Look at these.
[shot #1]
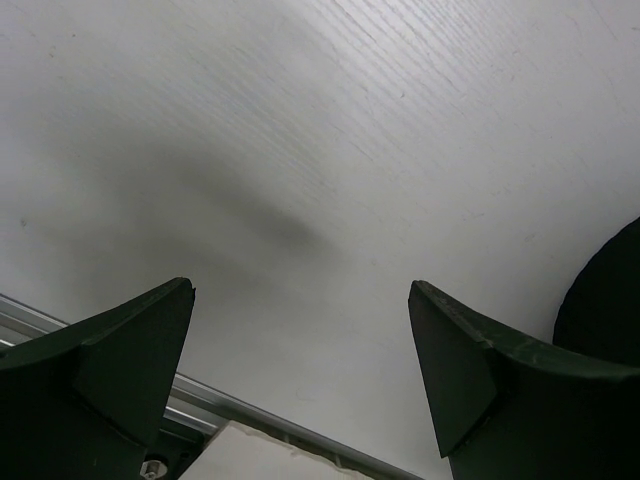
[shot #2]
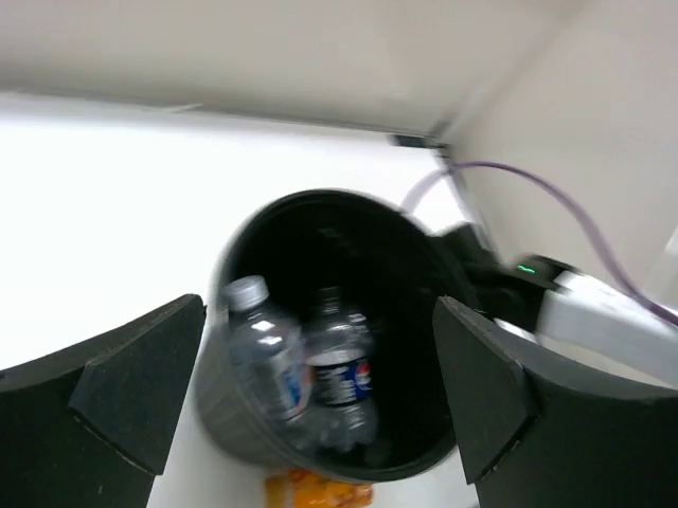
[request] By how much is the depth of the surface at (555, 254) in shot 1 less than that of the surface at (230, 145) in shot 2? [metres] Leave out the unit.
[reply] 0.454
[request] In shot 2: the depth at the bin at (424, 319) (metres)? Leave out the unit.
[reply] 0.418
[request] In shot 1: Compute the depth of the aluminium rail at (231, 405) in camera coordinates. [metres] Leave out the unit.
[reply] 0.269
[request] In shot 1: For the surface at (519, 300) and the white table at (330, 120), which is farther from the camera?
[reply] surface at (519, 300)
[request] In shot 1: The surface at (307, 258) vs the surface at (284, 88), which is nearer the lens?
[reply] surface at (284, 88)
